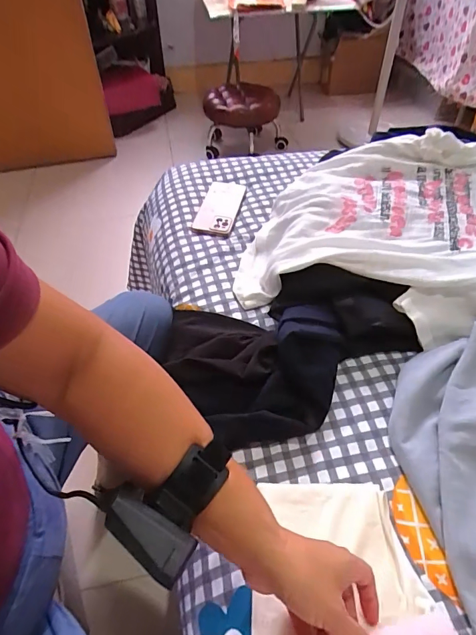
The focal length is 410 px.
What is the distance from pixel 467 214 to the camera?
0.641m

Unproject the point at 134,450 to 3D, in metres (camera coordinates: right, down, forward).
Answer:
(-0.078, 0.099, 0.307)

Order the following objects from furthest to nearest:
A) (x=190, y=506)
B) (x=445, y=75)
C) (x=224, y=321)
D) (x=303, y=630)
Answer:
1. (x=445, y=75)
2. (x=224, y=321)
3. (x=303, y=630)
4. (x=190, y=506)

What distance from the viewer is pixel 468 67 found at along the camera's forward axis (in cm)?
161.0

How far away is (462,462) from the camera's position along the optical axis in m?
0.442

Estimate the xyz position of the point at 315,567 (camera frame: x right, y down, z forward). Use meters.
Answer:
(0.057, 0.185, 0.303)

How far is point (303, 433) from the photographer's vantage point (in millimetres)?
484

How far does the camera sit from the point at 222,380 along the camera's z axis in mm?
497

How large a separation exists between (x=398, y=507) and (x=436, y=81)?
78.72 inches

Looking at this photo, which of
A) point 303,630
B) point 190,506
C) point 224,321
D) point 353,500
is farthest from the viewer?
point 224,321

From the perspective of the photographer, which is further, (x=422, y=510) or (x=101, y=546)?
(x=101, y=546)

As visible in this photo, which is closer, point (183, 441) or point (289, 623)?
point (183, 441)

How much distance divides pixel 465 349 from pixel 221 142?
5.212ft

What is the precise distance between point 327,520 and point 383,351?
244 mm

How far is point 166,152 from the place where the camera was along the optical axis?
6.215ft

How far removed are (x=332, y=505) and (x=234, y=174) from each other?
2.203 ft

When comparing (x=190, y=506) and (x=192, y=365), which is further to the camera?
(x=192, y=365)

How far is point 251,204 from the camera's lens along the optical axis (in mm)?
800

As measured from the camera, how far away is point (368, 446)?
0.481m

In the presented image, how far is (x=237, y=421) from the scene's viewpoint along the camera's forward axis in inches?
18.92

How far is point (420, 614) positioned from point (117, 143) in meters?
2.004

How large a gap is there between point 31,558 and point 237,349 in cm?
30.6

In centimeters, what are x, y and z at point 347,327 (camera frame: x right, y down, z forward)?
(14.5, 1.4, 53.8)
